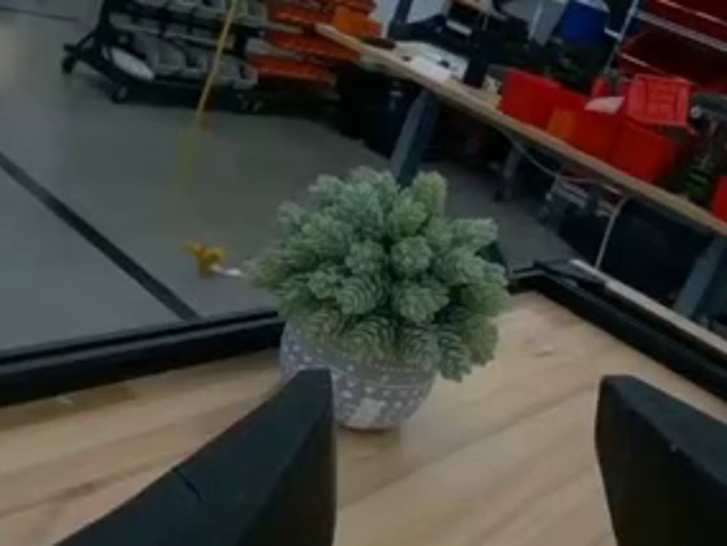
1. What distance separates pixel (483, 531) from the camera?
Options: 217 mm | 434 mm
434 mm
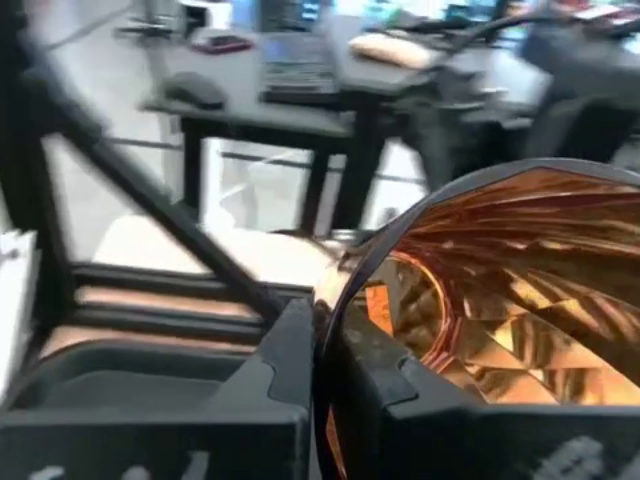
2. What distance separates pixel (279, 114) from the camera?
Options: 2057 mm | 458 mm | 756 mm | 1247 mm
756 mm
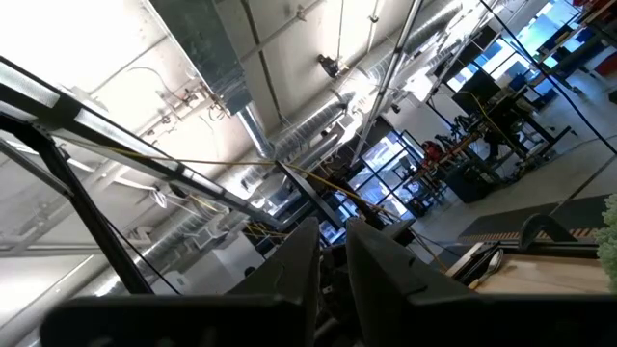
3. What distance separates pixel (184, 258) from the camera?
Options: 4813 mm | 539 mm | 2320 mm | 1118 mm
4813 mm
